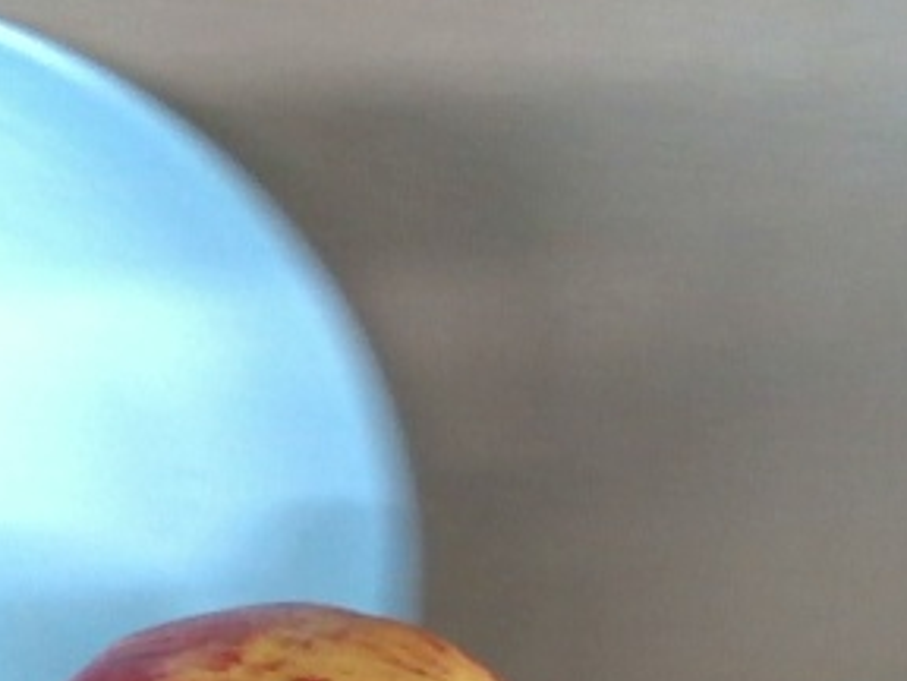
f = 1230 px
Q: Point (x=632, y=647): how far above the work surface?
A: 0.000 m
